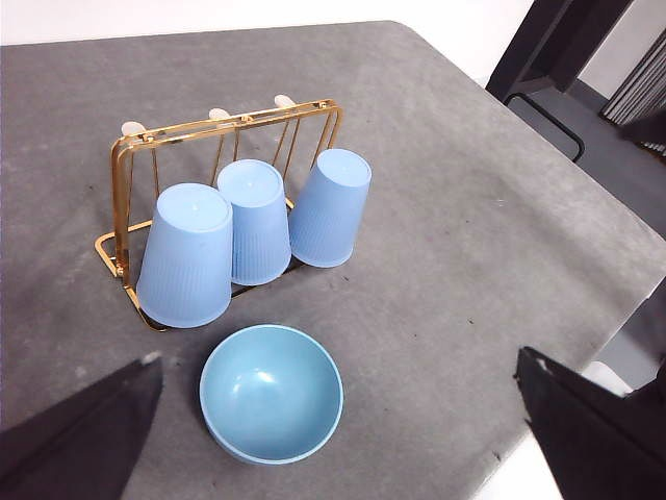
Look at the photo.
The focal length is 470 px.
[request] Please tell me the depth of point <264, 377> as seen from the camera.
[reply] 44.5 centimetres.
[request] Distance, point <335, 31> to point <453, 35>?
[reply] 52.8 centimetres.
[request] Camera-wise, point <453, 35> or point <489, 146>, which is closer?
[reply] Point <489, 146>.
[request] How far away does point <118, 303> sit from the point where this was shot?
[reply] 46.3 centimetres.
